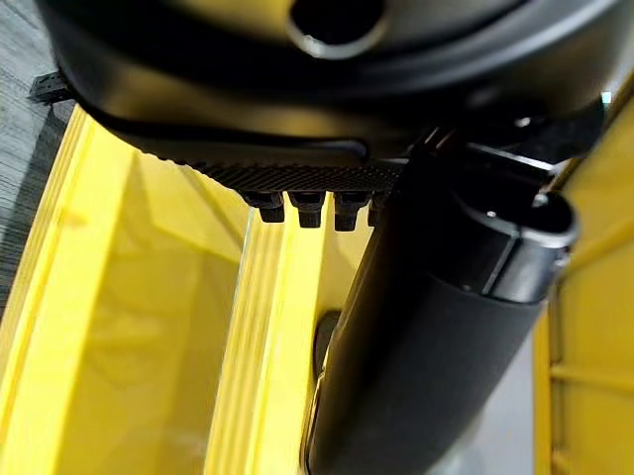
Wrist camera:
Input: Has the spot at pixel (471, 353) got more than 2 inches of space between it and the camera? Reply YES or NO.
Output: YES
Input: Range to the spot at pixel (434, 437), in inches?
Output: 2.7
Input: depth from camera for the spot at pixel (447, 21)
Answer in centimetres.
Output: 4.3
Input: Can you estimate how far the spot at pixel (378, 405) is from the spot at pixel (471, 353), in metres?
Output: 0.024
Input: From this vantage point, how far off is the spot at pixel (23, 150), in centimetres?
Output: 58.0
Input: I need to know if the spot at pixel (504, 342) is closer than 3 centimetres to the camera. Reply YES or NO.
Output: NO
